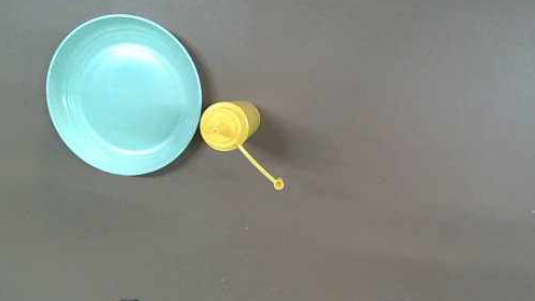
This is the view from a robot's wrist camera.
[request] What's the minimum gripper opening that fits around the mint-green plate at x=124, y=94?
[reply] 19.8 centimeters
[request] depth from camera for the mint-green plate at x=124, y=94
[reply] 54.1 centimeters
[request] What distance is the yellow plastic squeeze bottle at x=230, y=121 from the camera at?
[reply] 39.3 centimeters
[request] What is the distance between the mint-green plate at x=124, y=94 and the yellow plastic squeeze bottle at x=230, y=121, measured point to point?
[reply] 22.4 centimeters
